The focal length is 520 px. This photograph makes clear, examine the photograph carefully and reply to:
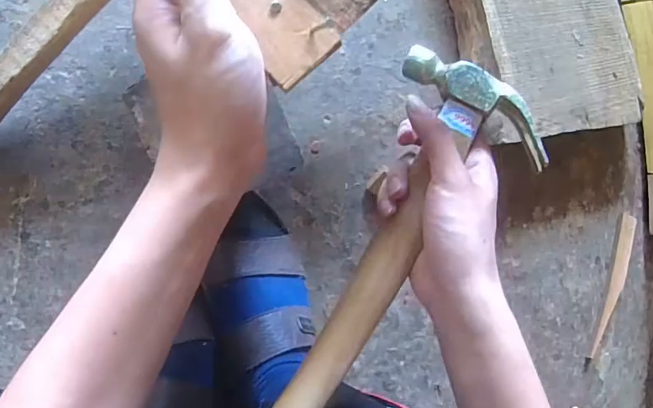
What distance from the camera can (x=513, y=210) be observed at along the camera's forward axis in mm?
623

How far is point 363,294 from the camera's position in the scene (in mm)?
347

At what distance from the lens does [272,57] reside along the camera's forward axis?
0.240 metres

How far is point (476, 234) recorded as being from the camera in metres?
0.315

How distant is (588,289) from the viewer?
67.7 centimetres

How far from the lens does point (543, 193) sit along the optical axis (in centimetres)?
64.3

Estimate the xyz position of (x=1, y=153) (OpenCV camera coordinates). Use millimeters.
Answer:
(-320, -60, 446)

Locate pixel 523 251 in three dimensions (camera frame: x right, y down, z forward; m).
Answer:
(0.258, 0.052, 0.635)

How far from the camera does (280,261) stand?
49.1 centimetres

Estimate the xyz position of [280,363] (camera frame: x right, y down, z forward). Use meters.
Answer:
(-0.038, 0.140, 0.439)

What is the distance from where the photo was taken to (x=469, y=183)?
1.070 feet

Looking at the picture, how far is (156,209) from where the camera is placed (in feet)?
0.756
